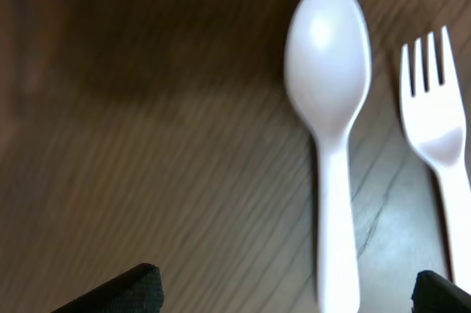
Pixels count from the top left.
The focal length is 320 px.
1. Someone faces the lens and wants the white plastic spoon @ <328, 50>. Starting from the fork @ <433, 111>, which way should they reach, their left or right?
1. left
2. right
2
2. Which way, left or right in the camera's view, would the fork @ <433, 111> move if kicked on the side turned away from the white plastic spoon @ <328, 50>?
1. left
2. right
1
